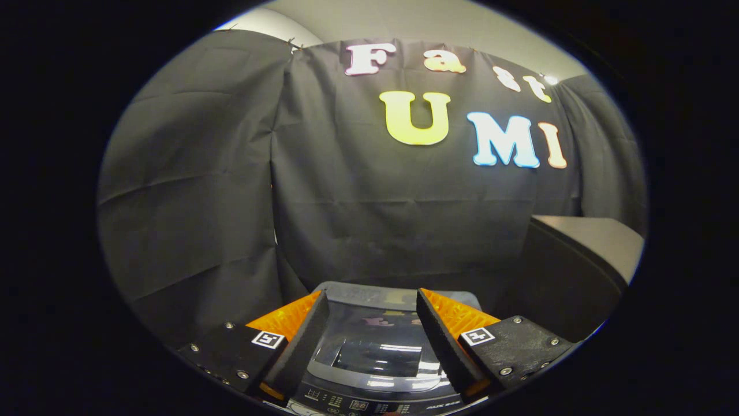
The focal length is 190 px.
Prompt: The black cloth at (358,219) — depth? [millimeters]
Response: Around 781 mm.

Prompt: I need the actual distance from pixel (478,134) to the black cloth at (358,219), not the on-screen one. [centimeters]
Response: Roughly 70.8 cm in a straight line.

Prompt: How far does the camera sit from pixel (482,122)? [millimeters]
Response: Somewhere near 678 mm.

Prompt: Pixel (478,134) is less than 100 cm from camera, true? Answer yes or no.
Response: Yes

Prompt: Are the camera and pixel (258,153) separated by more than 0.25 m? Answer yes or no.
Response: Yes

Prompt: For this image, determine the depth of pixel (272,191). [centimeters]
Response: Roughly 65.9 cm.

